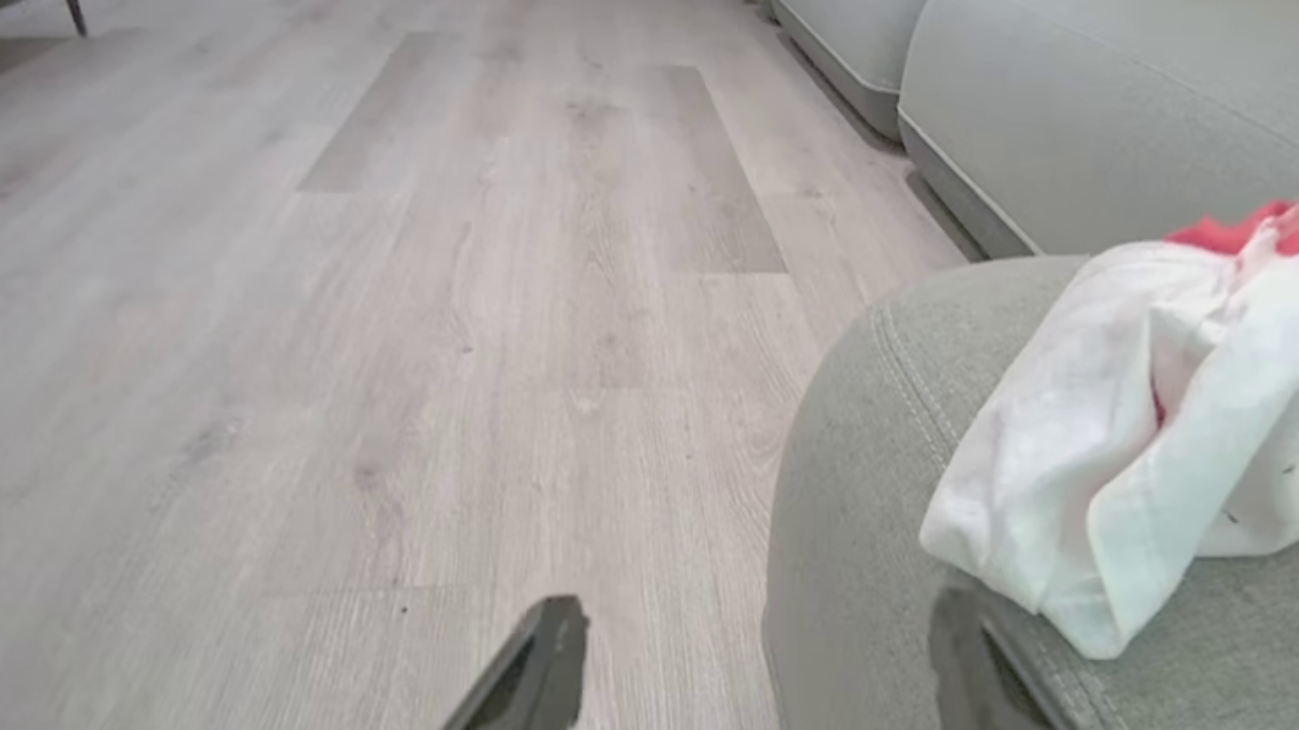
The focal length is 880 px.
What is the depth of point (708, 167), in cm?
162.8
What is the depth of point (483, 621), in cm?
70.6
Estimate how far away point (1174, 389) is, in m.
0.215
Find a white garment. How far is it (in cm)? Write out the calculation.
Location: (1092, 493)
Edges: (1054, 624), (1297, 255)
Apparent size = sqrt((1297 - 1054)^2 + (624 - 255)^2) = 442 px
Actual size ≈ 10.7 cm
Depth = focal length * actual size / apparent size = 880 * 10.7 / 442 = 21.3 cm
